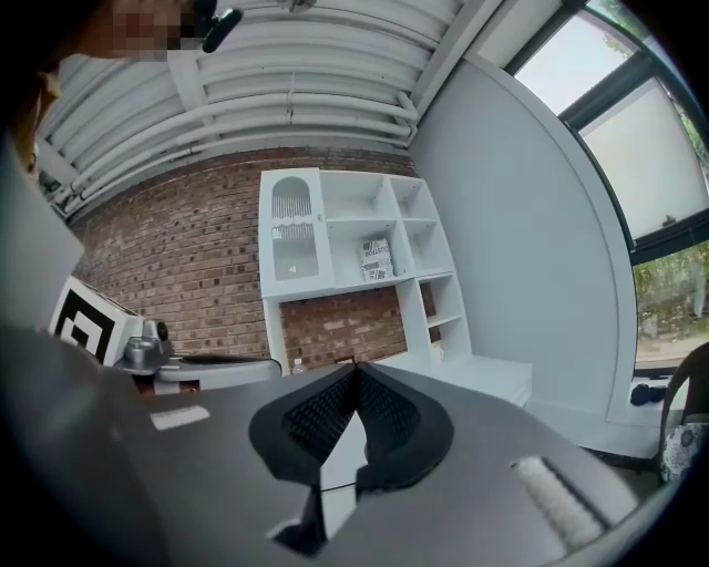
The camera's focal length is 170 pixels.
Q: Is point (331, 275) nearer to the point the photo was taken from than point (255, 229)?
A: yes
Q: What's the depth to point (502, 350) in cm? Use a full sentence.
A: Point (502, 350) has a depth from the camera of 80.7 cm.
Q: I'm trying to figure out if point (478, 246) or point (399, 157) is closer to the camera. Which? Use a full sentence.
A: Of point (399, 157) and point (478, 246), the one nearer the lens is point (478, 246).
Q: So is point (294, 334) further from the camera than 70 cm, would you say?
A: yes
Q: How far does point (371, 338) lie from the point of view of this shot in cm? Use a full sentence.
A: Along the camera's viewing axis, point (371, 338) is 98.0 cm out.
